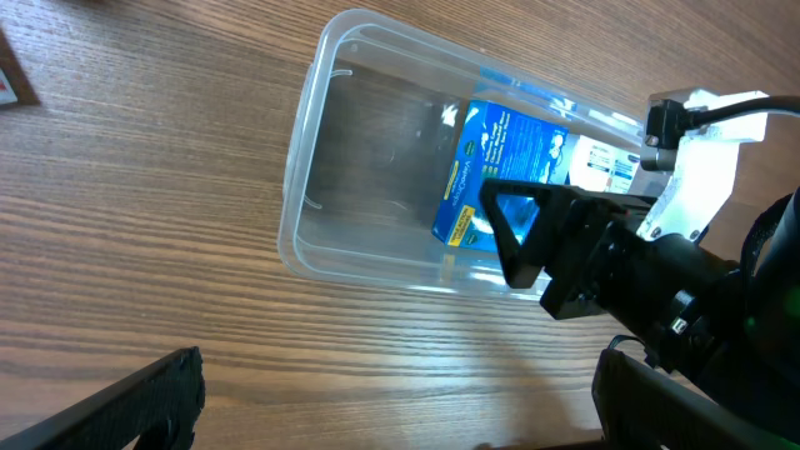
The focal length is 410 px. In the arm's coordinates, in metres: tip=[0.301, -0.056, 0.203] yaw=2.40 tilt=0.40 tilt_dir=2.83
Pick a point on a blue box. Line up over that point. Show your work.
Blue box: at (509, 149)
Spot straight below the gripper: (290, 189)
Error right in the image: about 0.158 m
Error up in the image: about 0.027 m
Image right, in the arm's axes = (cos(yaw), sin(yaw)) = (cos(2.40), sin(2.40)) = (-0.737, 0.675)
Image up, in the arm's axes = (-sin(yaw), cos(yaw)) = (-0.675, -0.737)
Move = error right * image right + error up * image up = 0.158 * (-0.737, 0.675) + 0.027 * (-0.675, -0.737) = (-0.135, 0.087) m
New position = tip + move = (0.301, -0.056) + (-0.135, 0.087) = (0.166, 0.031) m
Distance to move = sqrt((-0.135)^2 + 0.087^2) = 0.161 m
Lined up before the move (within 0.02 m)? 0.161 >= 0.02, so no
